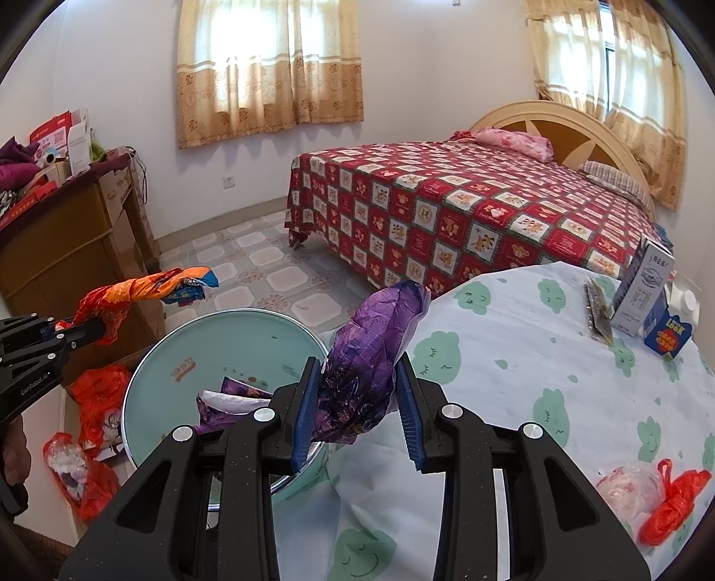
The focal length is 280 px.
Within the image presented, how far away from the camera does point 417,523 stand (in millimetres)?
120

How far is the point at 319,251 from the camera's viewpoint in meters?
1.589

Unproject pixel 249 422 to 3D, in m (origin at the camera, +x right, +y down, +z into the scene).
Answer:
(-0.030, 0.037, 0.069)

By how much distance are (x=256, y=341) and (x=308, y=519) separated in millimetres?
216

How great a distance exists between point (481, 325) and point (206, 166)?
6.702ft

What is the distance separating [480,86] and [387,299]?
296.4 centimetres

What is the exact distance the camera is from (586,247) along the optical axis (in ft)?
1.401

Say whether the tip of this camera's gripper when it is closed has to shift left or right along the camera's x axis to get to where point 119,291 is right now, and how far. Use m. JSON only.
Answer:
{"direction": "left", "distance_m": 0.179}

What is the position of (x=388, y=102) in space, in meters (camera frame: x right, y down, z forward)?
(0.329, -1.830, 2.166)

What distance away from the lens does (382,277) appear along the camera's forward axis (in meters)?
1.023

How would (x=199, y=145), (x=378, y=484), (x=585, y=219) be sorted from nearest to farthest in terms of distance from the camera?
(x=378, y=484) < (x=585, y=219) < (x=199, y=145)

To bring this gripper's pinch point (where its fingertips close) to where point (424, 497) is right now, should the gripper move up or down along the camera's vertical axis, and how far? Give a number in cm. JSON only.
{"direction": "down", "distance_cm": 9.0}

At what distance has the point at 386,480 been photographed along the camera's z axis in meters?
0.145

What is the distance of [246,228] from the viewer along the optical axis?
6.343 ft

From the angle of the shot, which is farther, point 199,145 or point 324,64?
point 324,64

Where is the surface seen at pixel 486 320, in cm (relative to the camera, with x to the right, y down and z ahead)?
(13.8, 2.7, 26.2)

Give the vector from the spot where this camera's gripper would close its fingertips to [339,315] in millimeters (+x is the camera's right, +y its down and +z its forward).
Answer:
(-62, 55, 1045)

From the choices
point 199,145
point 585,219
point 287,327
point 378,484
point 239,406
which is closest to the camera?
point 239,406

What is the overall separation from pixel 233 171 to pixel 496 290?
2.039 metres

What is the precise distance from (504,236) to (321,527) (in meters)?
0.619

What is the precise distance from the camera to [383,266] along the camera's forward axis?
0.997 m

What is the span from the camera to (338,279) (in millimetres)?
1378

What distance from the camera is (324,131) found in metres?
2.019

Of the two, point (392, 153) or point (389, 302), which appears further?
point (392, 153)

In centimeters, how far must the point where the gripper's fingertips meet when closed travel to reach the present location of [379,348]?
3.1

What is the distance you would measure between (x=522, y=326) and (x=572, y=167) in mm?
2355

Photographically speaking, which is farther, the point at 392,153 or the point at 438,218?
the point at 392,153
